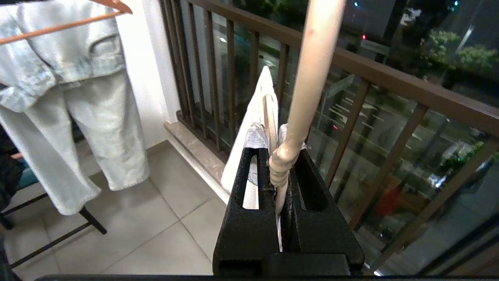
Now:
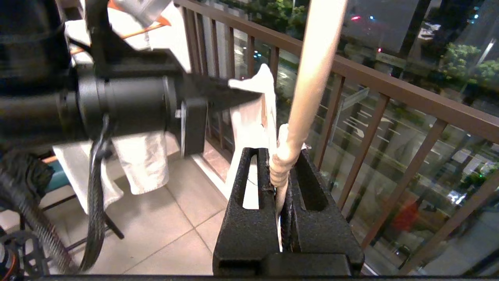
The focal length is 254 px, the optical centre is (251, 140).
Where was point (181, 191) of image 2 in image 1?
[165, 183]
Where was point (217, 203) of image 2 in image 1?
[203, 194]
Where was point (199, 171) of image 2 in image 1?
[183, 162]
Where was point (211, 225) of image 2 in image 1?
[196, 217]
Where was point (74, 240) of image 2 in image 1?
[53, 238]
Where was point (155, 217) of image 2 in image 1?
[139, 211]
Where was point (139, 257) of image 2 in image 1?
[124, 251]
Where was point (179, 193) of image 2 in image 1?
[163, 185]
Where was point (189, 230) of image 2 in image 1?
[174, 222]
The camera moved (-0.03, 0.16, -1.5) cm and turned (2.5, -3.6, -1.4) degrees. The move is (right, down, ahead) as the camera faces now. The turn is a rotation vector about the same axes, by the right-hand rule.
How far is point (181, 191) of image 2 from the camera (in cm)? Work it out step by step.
Match in image 1: (165, 183)
Lens distortion: small
Corrected for the turn = (165, 183) rotated by (-2.5, 3.6, 1.4) degrees = (181, 192)
Parallax in y = 192 − 191 = 1 px, too small to triangulate
Estimated depth ≈ 164.6 cm
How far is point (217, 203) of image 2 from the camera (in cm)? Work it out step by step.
Match in image 1: (203, 194)
Lens distortion: small
Corrected for the turn = (203, 194) rotated by (-2.5, 3.6, 1.4) degrees = (218, 204)
Parallax in x = 218 − 217 = 1 px, too small to triangulate
Estimated depth ≈ 155.2 cm
